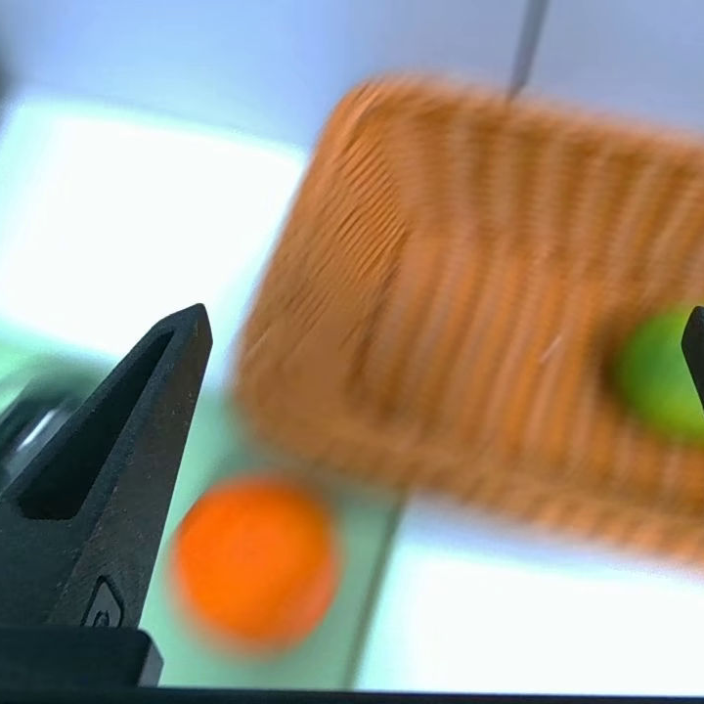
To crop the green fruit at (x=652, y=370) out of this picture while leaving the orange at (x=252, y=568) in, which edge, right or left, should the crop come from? Right
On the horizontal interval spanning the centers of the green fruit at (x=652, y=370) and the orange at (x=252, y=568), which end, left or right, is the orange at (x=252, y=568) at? Left
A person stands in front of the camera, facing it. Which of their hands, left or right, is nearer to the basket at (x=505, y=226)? Left
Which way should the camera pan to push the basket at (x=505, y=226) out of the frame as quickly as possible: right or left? Left
